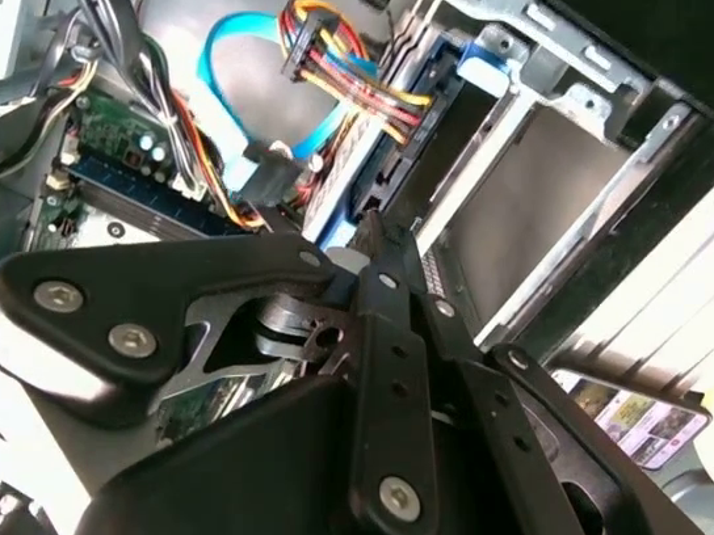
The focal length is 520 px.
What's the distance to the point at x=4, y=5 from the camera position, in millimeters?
~157 millimeters
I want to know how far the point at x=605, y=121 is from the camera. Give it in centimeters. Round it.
~18 centimeters
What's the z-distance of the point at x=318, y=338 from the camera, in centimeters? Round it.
~11 centimeters
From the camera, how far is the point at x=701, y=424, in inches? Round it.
~18 inches
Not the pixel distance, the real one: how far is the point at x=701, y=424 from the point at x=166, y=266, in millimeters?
~509 millimeters
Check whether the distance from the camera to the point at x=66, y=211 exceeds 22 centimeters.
yes
